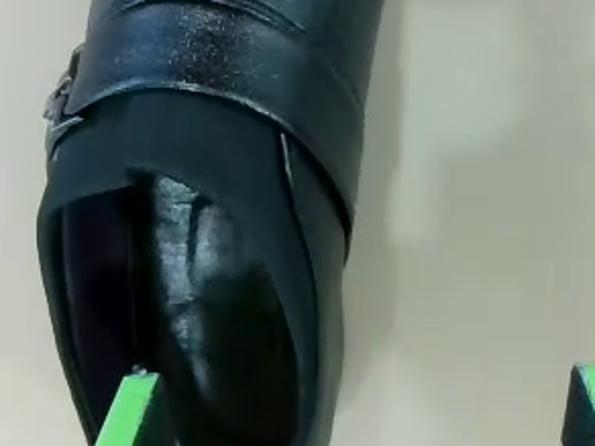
Could you estimate how much farther the point at (x=25, y=202) is from the camera than the point at (x=567, y=245)? Answer: 4.4 centimeters
Which sits in front relative to the camera, the point at (x=461, y=208) or the point at (x=186, y=119)? Answer: the point at (x=186, y=119)
Depth estimate for the point at (x=471, y=306), please. Answer: 23.5 centimeters
